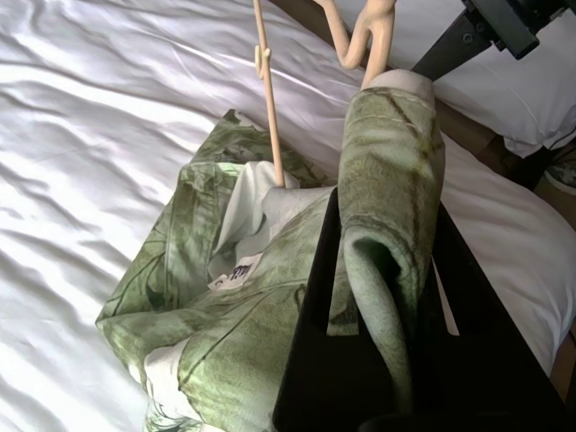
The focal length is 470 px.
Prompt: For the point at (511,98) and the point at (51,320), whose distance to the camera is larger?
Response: point at (511,98)

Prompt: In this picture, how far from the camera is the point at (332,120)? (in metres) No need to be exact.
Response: 0.61

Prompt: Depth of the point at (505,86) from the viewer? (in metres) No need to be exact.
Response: 1.02

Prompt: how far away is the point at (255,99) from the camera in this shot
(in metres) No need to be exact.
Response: 0.61

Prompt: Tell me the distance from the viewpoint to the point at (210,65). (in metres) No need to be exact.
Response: 0.63

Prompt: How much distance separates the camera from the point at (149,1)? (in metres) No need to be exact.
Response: 0.66

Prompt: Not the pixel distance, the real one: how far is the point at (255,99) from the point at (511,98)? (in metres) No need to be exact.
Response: 0.70

